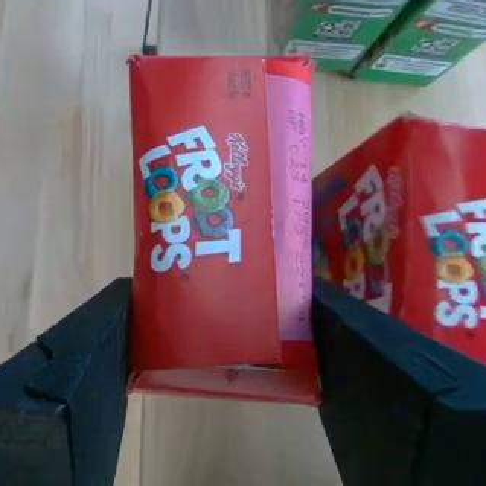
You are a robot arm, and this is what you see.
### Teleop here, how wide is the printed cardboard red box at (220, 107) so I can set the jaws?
3.4 centimetres

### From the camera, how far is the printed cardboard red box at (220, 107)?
10.3 centimetres

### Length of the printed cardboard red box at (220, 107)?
6.9 centimetres

